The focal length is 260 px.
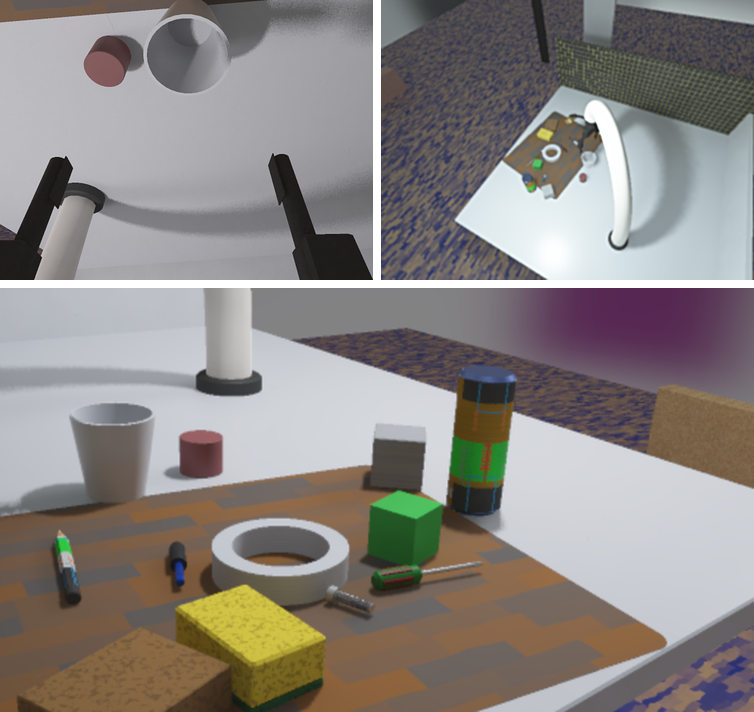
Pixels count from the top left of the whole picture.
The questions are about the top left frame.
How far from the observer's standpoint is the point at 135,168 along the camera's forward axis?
467mm

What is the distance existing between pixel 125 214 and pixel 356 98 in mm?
494

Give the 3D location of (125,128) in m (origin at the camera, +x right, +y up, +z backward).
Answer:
(-0.092, 0.017, -0.396)

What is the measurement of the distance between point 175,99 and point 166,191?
0.228 meters

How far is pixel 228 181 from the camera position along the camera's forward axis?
1.588 ft

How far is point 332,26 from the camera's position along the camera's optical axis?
27.4cm

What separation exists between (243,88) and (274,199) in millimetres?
286

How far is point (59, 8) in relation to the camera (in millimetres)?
274

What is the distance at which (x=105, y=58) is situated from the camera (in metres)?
0.272

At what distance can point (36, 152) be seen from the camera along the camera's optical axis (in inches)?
17.50

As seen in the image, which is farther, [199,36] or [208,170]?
[208,170]

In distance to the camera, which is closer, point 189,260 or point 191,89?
point 191,89

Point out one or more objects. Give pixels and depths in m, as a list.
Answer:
- cylinder [107, 61]: 0.275 m

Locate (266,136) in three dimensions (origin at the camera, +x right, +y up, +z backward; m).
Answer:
(0.123, 0.006, -0.395)

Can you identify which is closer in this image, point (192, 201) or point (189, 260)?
point (192, 201)

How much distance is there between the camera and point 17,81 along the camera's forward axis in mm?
343

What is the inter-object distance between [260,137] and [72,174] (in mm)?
346

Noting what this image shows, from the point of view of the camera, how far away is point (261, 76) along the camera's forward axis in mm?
322
